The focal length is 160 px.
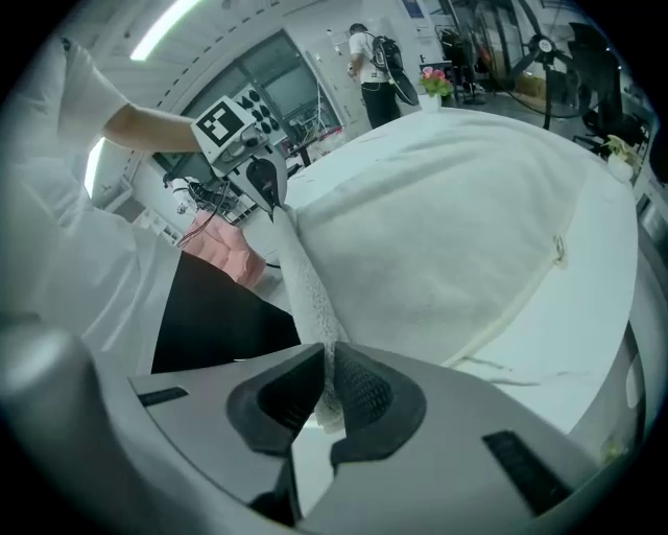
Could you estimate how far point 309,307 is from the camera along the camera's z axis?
125 mm

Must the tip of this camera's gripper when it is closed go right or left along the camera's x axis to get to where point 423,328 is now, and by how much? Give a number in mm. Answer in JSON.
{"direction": "right", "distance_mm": 77}

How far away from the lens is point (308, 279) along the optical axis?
0.471 ft

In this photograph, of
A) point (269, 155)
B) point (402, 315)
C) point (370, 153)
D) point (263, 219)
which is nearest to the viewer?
point (402, 315)

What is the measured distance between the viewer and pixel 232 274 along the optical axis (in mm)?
1086

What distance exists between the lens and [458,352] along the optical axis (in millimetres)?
85

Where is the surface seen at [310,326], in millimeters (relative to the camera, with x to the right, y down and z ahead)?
(-17, 48, 118)

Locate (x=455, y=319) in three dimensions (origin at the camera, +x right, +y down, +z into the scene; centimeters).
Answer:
(9.3, 4.1, 9.8)

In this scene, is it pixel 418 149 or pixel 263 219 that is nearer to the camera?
pixel 418 149

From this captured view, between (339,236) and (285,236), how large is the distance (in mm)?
70

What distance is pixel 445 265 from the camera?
12.4cm

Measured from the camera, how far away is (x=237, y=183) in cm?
22.1

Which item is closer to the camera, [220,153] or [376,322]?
[376,322]

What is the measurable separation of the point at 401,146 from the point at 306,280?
364mm

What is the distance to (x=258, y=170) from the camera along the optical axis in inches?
9.83

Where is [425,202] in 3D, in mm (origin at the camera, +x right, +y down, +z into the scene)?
(118, -79, 175)

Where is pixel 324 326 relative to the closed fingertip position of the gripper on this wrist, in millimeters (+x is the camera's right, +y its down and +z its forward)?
(1, -6, 10)

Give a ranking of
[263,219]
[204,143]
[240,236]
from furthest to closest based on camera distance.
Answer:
[263,219] → [240,236] → [204,143]

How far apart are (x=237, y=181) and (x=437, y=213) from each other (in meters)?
0.296

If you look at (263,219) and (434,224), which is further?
(263,219)

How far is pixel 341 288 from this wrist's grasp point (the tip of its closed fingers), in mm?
67

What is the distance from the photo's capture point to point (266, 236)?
1988 millimetres

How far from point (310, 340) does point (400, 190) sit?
22.3cm

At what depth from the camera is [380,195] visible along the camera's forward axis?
22.0 cm

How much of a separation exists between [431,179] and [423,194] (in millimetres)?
42

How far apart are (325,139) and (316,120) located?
2.016ft
